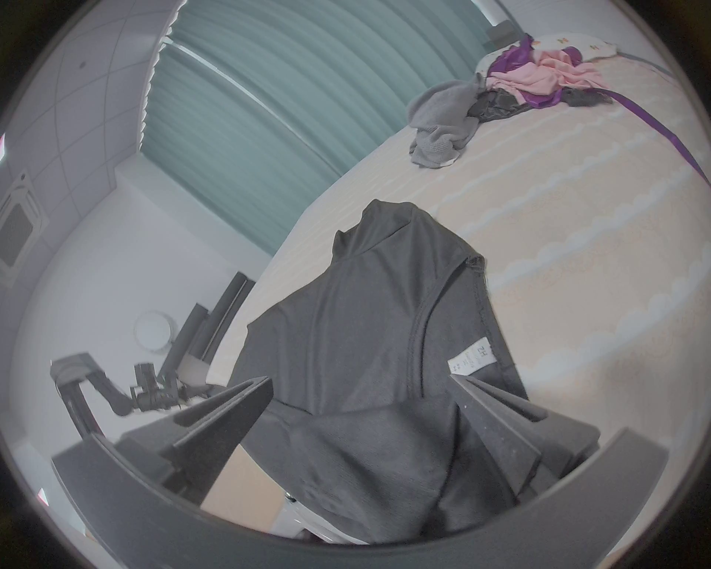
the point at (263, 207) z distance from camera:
202 centimetres
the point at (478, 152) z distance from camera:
25 centimetres
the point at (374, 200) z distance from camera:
39 centimetres
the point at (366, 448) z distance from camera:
12 centimetres
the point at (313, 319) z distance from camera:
30 centimetres
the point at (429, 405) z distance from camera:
11 centimetres
